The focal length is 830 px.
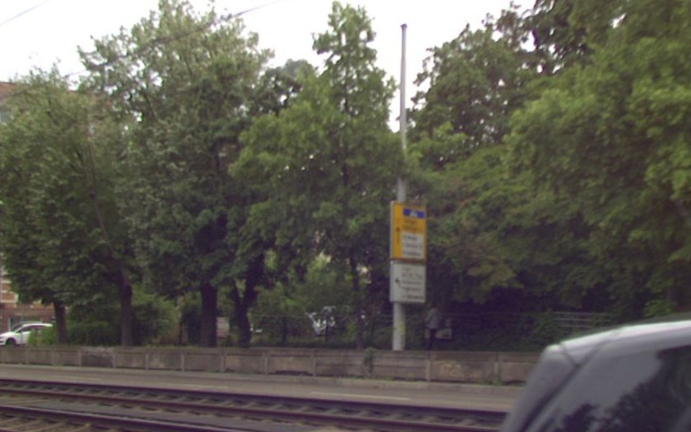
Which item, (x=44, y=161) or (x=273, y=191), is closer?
(x=273, y=191)

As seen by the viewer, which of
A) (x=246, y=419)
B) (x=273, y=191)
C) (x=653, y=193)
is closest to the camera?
(x=246, y=419)

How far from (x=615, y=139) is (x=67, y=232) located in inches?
957

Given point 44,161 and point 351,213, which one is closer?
point 351,213

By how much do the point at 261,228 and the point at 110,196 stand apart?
13441 millimetres

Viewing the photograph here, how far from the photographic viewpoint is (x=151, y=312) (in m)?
43.7

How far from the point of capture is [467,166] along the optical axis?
1206 inches

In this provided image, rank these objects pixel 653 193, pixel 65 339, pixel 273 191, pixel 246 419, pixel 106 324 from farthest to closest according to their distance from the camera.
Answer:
pixel 106 324 > pixel 65 339 > pixel 273 191 > pixel 653 193 > pixel 246 419

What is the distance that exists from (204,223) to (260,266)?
2377 millimetres

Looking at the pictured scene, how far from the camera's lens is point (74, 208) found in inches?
1543

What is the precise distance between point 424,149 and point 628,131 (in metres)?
8.08

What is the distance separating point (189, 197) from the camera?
28650 millimetres

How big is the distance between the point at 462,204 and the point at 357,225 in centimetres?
421

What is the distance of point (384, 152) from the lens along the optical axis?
25.8 metres

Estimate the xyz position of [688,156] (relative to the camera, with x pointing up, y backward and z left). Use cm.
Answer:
(117, -1747, -712)

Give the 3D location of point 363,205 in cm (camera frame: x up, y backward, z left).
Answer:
(29, -2563, -55)

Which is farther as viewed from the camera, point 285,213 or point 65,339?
point 65,339

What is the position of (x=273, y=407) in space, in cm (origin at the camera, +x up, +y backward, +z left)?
(-281, -1236, 109)

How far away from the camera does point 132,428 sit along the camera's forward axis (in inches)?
428

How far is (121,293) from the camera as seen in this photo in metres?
37.2

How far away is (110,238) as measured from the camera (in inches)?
1447

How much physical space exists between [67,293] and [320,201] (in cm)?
1541

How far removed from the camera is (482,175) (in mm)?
30274
